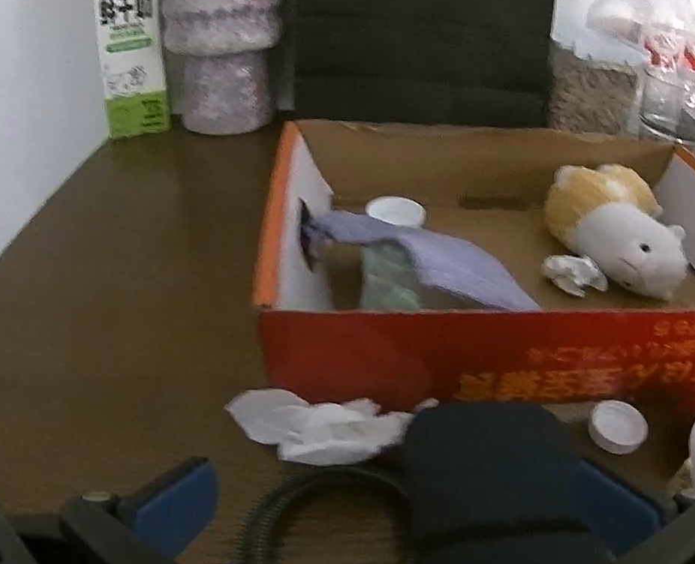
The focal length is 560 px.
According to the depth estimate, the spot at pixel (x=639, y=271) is 32.1 centimetres from the camera.
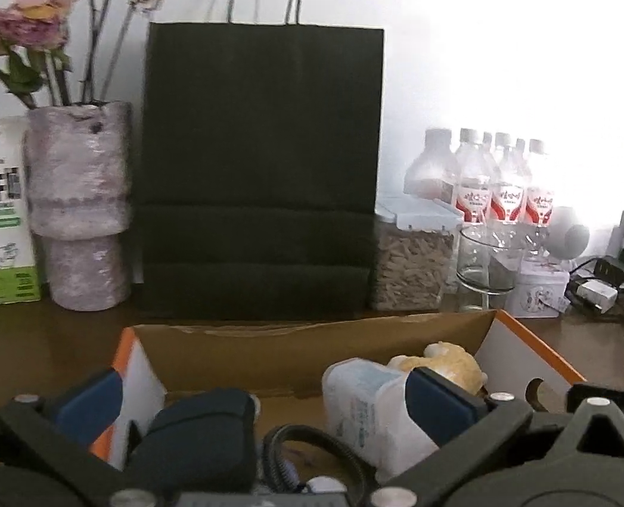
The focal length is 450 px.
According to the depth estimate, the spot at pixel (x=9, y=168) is 42.6 centimetres from the camera.
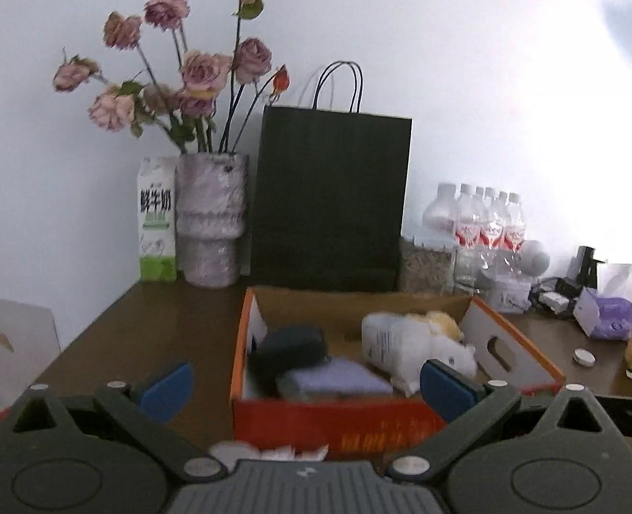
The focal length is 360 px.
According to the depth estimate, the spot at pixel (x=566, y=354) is 47.5 centimetres from the camera.
